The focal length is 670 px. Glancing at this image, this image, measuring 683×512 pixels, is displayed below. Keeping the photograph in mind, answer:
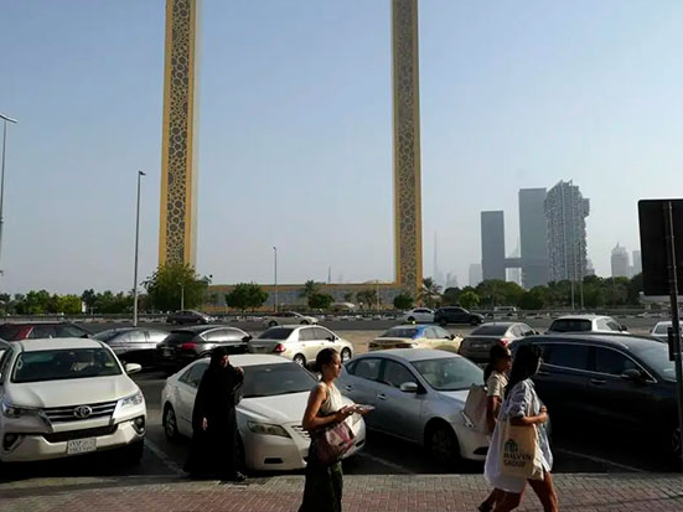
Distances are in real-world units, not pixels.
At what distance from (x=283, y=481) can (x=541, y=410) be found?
12.6 feet

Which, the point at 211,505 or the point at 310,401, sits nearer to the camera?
the point at 310,401

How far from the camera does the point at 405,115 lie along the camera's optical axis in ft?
256

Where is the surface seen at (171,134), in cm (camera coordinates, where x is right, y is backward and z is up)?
(-1818, -7109, 1302)

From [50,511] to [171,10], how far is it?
73.7 metres

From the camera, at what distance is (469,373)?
9.78 meters

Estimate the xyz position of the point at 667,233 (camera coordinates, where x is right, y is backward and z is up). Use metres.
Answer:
(3.56, -7.25, 0.25)

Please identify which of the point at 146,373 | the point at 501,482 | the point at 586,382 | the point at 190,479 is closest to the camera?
the point at 501,482

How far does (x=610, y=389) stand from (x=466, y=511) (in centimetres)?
423

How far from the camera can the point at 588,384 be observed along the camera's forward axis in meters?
9.97

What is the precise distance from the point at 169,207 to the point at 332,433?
68.9 meters

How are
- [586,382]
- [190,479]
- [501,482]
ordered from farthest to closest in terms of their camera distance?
[586,382]
[190,479]
[501,482]

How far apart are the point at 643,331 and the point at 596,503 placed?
34.6 metres

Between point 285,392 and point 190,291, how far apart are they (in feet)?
202

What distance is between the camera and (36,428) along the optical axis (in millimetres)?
8009

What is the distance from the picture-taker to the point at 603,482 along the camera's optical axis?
24.4 feet

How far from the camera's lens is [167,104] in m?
71.3

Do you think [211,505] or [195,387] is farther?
[195,387]

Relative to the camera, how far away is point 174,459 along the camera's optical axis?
945cm

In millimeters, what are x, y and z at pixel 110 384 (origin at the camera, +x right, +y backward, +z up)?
(-3111, -9054, -1736)

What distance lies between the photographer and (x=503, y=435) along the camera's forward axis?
494 cm

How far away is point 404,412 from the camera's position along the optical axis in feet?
30.8

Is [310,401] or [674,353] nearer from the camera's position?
[310,401]
